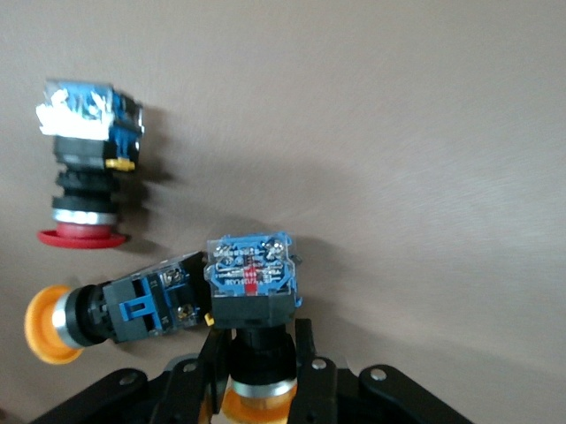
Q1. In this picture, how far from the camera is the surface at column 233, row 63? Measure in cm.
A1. 17.4

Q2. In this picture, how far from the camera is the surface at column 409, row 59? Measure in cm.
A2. 16.3

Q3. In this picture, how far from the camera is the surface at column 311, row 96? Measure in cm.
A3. 17.0

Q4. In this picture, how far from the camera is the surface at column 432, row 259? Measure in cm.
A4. 16.8

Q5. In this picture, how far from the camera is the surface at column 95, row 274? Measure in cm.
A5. 19.3

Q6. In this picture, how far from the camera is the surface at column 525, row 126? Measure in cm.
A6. 15.8

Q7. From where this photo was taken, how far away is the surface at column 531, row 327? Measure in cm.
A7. 16.3

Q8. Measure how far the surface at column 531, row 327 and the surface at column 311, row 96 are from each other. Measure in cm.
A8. 15.5

